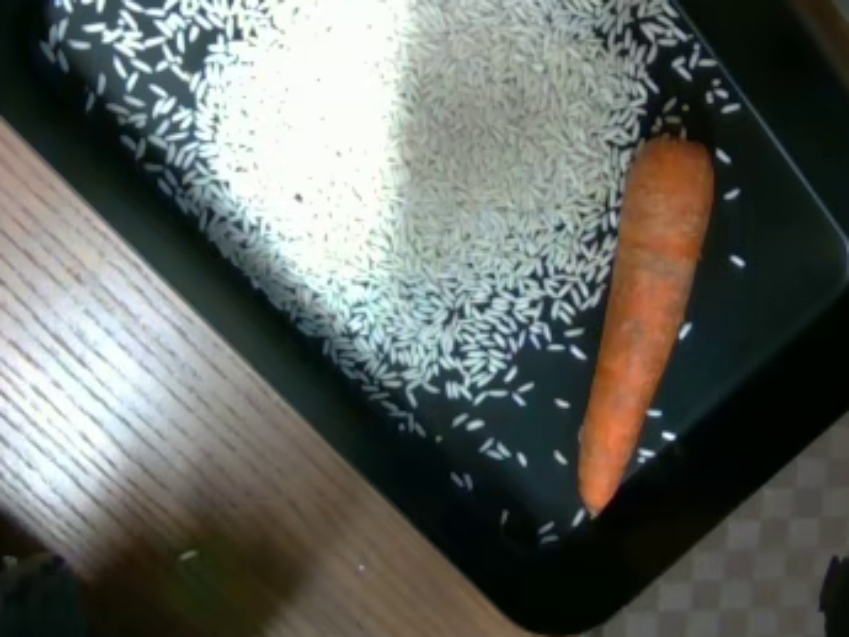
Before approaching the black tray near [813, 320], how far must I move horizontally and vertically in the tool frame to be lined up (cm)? right 13.4 cm, down 5.9 cm
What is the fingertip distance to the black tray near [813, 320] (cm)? 24.0 cm
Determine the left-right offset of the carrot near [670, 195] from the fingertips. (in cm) right 6.9 cm
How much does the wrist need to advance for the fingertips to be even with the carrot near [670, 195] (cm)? 16.9 cm
